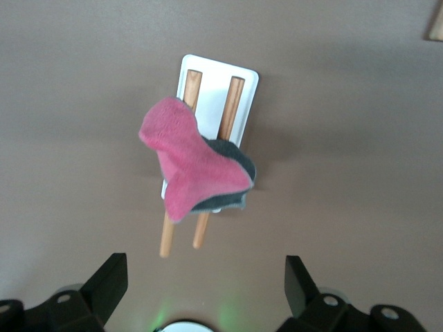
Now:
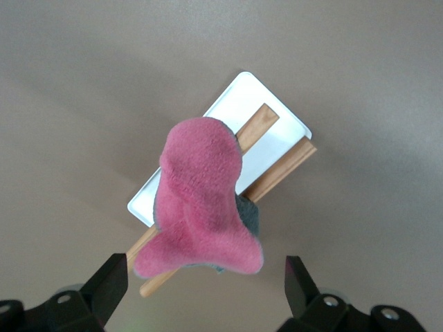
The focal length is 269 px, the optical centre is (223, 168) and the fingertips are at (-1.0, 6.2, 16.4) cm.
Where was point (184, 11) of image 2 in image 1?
[124, 38]
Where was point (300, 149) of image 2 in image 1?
[233, 86]
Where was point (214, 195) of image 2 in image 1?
[178, 139]
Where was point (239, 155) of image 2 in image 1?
[188, 110]
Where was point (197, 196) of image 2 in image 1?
[166, 143]
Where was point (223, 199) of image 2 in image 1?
[187, 140]
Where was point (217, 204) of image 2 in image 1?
[182, 144]
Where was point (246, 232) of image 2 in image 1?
[218, 156]
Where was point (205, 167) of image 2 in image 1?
[165, 125]
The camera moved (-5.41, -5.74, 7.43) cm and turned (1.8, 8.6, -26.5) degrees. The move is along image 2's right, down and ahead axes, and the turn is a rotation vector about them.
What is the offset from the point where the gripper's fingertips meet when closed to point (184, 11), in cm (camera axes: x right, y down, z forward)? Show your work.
In image 1: (124, 38)
Lens distortion: small
With the camera's turn undone = (124, 38) rotated by (-1.8, -8.6, 26.5) degrees = (150, 1)
Shift in x = 150 - 184 = -34 px
Pixels from centre = 150 - 223 = -73 px
Depth = (focal length * move right - pixels from centre * move ahead) / shift = (269 * (-5.41) - (-73) * 7.43) / (-34) = (-1455.29 - (-542.39)) / (-34) = -912.9 / (-34) = 26.8 cm
Right of the camera: about -4.0 cm
Down from the camera: about -15.9 cm
From the fingertips = (right, down, depth) - fingertips = (-4.0, -15.9, 26.8) - (-1.0, 6.2, 16.4) = (-3.0, -22.1, 10.4) cm
Is that point where the fingertips would close? no
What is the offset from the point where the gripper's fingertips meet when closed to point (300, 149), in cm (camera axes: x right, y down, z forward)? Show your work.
In image 1: (233, 86)
Lens distortion: small
With the camera's turn undone = (233, 86) rotated by (-1.8, -8.6, 26.5) degrees = (227, 99)
Shift in x = 227 - 300 = -73 px
Pixels from centre = 227 - 223 = 4 px
Depth = (focal length * move right - pixels from centre * move ahead) / shift = (269 * (-5.41) - 4 * 7.43) / (-73) = (-1455.29 - 29.72) / (-73) = -1485.01 / (-73) = 20.3 cm
Right of the camera = (x - centre x) * depth / focal length = (300 - 223) * 20.3 / 269 = 5.8 cm
Down from the camera = (y - centre y) * depth / focal length = (149 - 168) * 20.3 / 269 = -1.4 cm
From the fingertips = (right, down, depth) - fingertips = (5.8, -1.4, 20.3) - (-1.0, 6.2, 16.4) = (6.8, -7.6, 3.9) cm
Is that point where the fingertips would close? no
